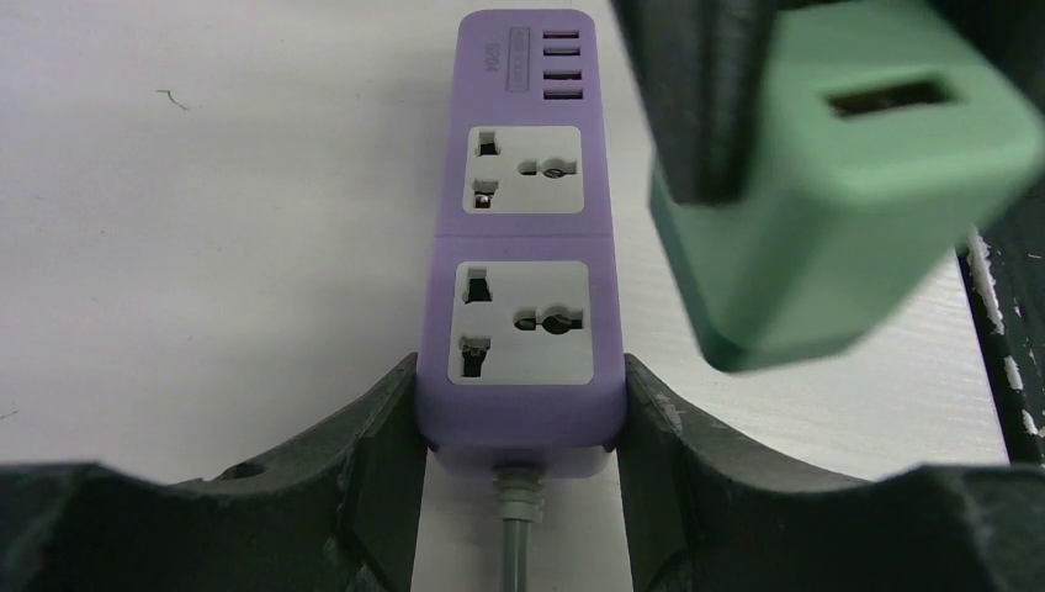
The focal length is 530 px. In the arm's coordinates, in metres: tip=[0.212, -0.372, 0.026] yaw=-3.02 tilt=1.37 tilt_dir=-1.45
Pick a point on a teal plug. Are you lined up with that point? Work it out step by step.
Teal plug: at (897, 154)
Spot straight below the gripper: (524, 364)
Offset right in the image ≈ 0.034 m
Offset up in the image ≈ -0.020 m (measured parallel to the ground, though from here the point appears above the landing spot)
Image right, in the arm's axes = (cos(yaw), sin(yaw)) = (cos(-3.02), sin(-3.02)) = (-0.993, -0.121)
Image up, in the arm's axes = (-sin(yaw), cos(yaw)) = (0.121, -0.993)
Move = offset right × image right + offset up × image up = 0.034 × (-0.993, -0.121) + (-0.020) × (0.121, -0.993) = (-0.036, 0.016) m
Goal = tip + move = (0.212, -0.372) + (-0.036, 0.016) = (0.176, -0.356) m
Length of the move = √((-0.036)² + 0.016²) = 0.039 m
Lined up (within 0.02 m)? 0.039 ≥ 0.02, so no
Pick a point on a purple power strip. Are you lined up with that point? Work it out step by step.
Purple power strip: at (546, 424)
Spot straight below the gripper: (524, 364)
Offset right in the image ≈ 0.005 m
Offset up in the image ≈ -0.024 m
Image right, in the arm's axes = (cos(yaw), sin(yaw)) = (cos(-3.02), sin(-3.02)) = (-0.993, -0.121)
Image up, in the arm's axes = (-sin(yaw), cos(yaw)) = (0.121, -0.993)
Move = offset right × image right + offset up × image up = 0.005 × (-0.993, -0.121) + (-0.024) × (0.121, -0.993) = (-0.008, 0.023) m
Goal = tip + move = (0.212, -0.372) + (-0.008, 0.023) = (0.204, -0.349) m
Length of the move = √((-0.008)² + 0.023²) = 0.024 m
Lined up (within 0.02 m)? 0.024 ≥ 0.02, so no
